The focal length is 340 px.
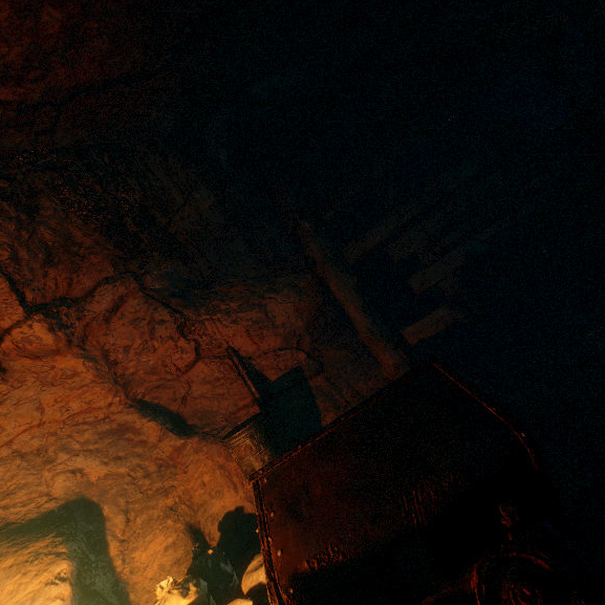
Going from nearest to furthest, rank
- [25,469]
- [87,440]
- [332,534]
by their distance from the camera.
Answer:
[332,534] < [25,469] < [87,440]

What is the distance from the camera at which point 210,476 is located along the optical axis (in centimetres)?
447

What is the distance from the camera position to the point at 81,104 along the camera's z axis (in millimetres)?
3519

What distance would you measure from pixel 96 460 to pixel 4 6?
184 inches

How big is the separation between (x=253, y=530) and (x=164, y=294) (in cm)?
342

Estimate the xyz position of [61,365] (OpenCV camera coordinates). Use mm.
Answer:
(-3010, 779, 4161)

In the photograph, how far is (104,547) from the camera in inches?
150

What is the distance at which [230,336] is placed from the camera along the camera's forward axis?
505cm

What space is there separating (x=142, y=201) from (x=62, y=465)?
138 inches

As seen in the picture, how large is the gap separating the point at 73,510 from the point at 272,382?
2881 millimetres

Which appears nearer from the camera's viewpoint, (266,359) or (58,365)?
(58,365)

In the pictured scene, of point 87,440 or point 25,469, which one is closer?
point 25,469

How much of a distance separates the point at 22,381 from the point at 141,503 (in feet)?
6.97

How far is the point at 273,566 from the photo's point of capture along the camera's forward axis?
172cm

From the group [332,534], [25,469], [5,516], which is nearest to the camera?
[332,534]

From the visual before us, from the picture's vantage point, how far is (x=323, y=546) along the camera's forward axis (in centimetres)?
168

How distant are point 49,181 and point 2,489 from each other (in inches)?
142

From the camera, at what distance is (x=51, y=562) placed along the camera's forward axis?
2.98 metres

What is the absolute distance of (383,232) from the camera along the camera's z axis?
4.32 metres

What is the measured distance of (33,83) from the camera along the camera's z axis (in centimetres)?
306

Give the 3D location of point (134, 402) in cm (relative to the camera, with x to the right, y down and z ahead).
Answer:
(-254, 150, 506)

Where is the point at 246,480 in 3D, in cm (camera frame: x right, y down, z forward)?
(-74, 234, 445)

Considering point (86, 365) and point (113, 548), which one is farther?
point (86, 365)
